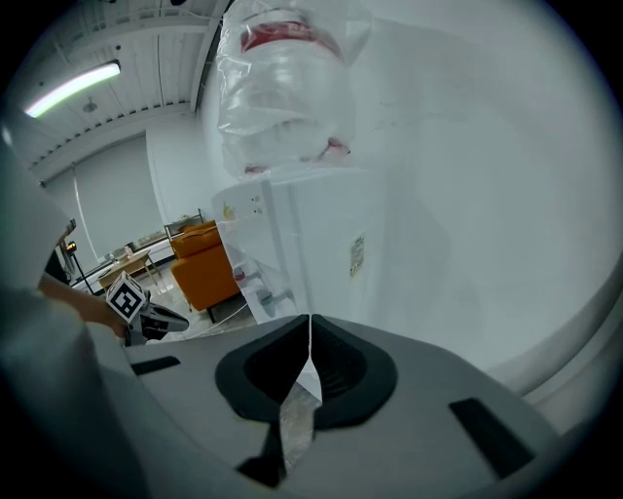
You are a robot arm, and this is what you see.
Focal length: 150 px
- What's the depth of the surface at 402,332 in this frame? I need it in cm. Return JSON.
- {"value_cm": 39.8}
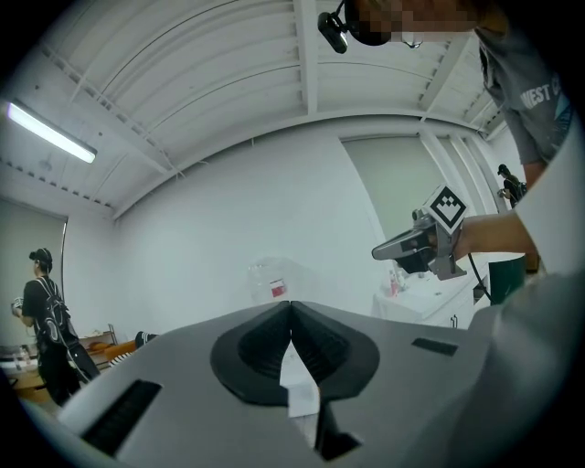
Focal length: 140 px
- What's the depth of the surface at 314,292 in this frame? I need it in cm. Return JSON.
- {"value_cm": 103.4}
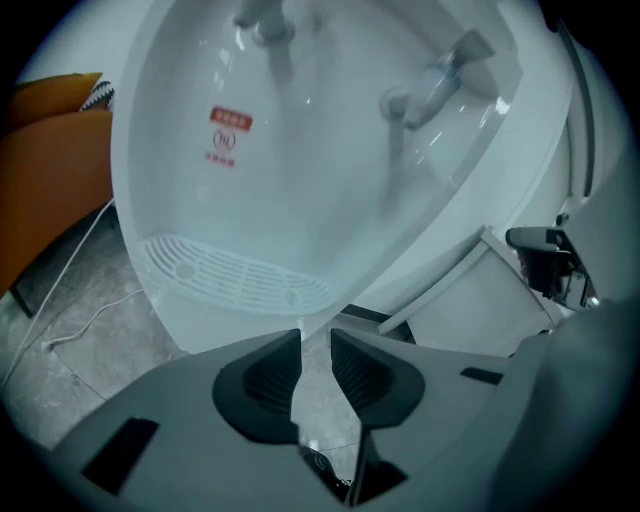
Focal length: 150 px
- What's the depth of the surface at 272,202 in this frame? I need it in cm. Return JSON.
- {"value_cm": 13.3}
